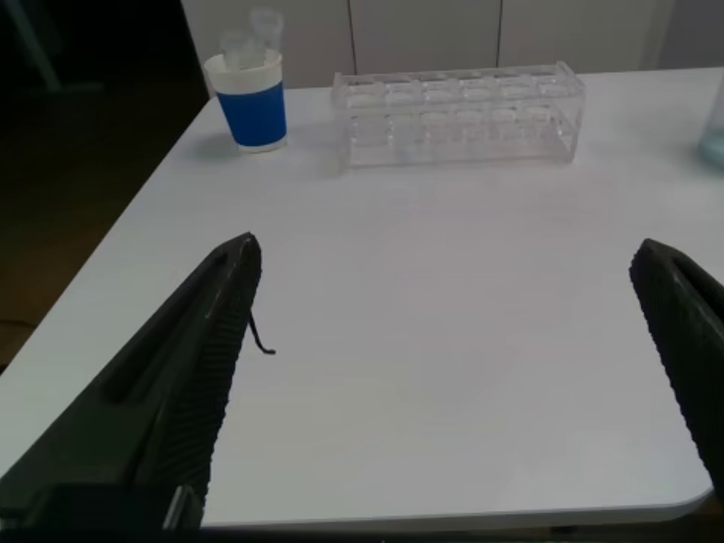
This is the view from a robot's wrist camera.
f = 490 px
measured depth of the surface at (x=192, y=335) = 8.5 cm
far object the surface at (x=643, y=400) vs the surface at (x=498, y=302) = The surface at (x=498, y=302)
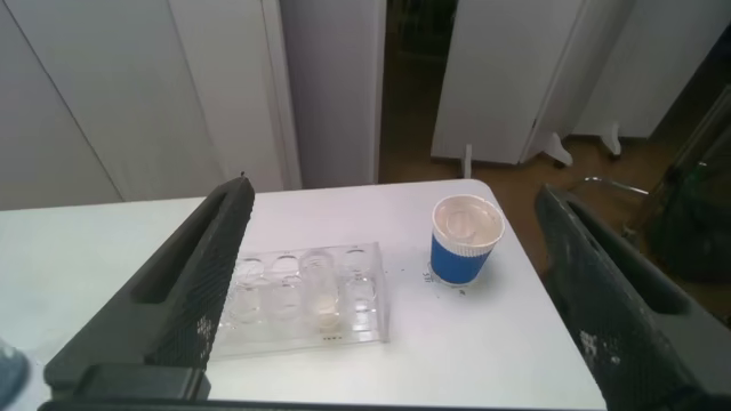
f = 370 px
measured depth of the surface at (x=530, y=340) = 39.8 cm
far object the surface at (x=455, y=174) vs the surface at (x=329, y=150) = The surface at (x=455, y=174)
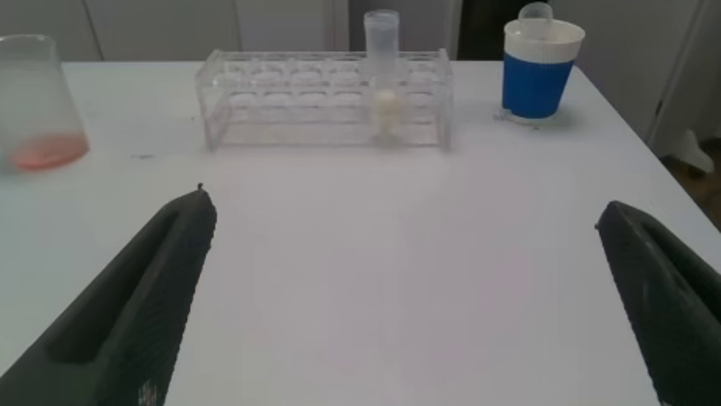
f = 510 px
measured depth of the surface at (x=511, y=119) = 55.0 cm
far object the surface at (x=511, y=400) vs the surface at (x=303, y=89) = The surface at (x=303, y=89)
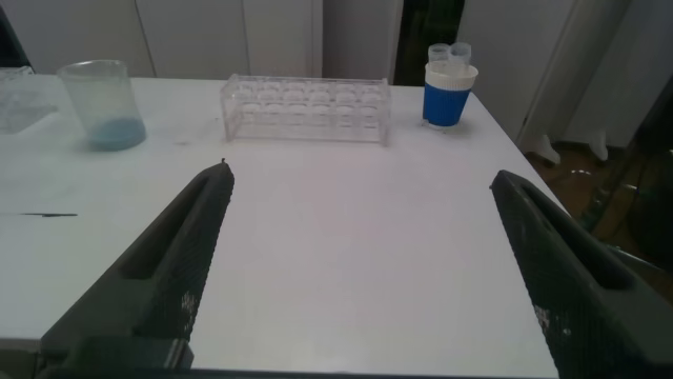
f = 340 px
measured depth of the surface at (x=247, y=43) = 134.2 cm
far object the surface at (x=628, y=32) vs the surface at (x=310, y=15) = The surface at (x=628, y=32)
